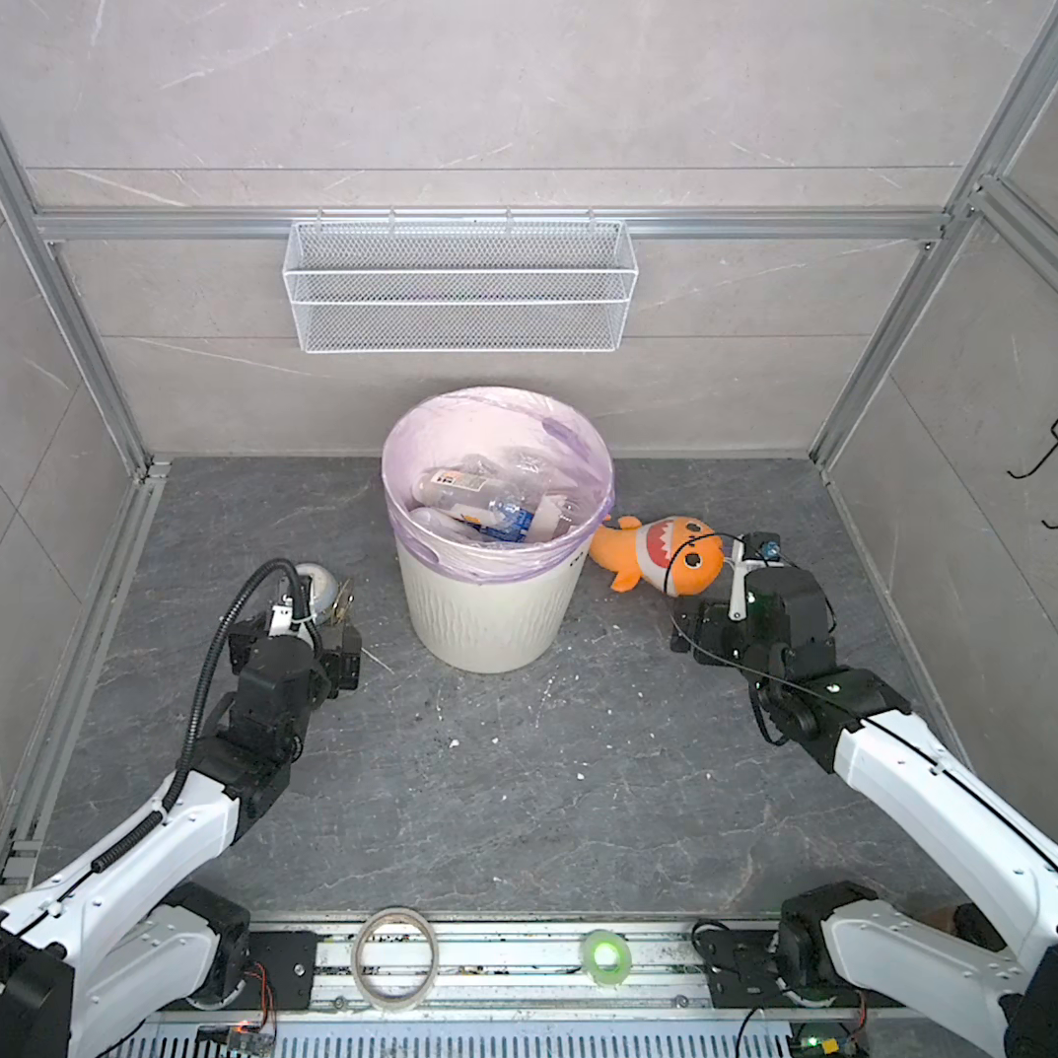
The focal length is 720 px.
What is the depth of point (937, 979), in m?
0.529
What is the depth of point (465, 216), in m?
0.908
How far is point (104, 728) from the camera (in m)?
0.932
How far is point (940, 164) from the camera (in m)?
0.891
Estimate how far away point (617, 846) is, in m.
0.835
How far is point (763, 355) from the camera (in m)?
1.102
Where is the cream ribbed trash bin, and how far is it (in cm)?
(467, 623), 86.4 cm
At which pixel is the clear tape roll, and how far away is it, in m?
(394, 961), 0.770 m
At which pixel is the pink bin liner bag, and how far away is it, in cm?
(484, 485), 84.9 cm
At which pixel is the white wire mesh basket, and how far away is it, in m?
(386, 294), 0.952 m
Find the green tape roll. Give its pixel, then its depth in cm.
(606, 958), 76.7 cm
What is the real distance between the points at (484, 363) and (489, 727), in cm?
54.5
